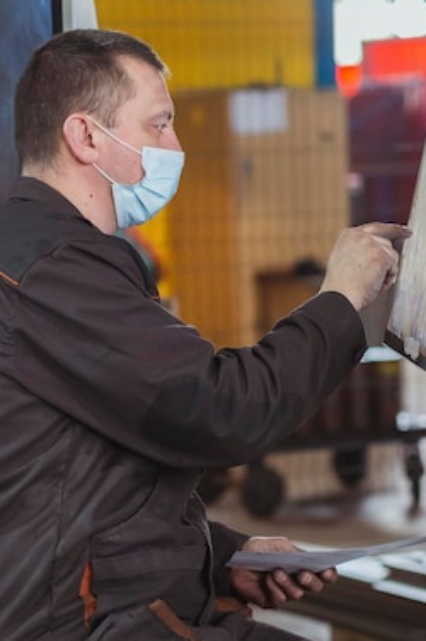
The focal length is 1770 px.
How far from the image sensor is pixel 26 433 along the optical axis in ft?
7.46

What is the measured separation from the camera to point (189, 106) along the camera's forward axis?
7.86 m

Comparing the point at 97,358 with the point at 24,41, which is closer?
the point at 97,358

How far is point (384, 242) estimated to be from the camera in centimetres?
248

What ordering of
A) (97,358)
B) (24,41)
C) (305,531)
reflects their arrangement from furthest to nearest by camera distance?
(305,531), (24,41), (97,358)

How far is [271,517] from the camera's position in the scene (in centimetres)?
746

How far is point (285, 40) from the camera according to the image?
9590mm

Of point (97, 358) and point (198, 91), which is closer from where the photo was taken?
point (97, 358)

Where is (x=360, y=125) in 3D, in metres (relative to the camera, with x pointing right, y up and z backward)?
(0.74, 0.98, -8.90)

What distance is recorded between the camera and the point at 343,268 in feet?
8.02

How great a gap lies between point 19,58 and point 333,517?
419 centimetres

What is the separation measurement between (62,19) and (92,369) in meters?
1.17

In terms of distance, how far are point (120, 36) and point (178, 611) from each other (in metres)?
0.79

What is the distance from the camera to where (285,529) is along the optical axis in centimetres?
721

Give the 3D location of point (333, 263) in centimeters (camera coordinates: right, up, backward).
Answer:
(17, 8, -246)

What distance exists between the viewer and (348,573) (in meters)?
5.51

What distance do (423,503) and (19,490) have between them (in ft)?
18.3

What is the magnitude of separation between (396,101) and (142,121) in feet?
21.9

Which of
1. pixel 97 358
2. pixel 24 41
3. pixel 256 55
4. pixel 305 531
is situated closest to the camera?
pixel 97 358

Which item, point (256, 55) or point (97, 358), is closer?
point (97, 358)

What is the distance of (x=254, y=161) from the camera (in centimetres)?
784

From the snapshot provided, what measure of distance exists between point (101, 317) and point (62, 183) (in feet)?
0.89

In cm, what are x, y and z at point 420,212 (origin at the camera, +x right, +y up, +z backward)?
(29, 15, -247)
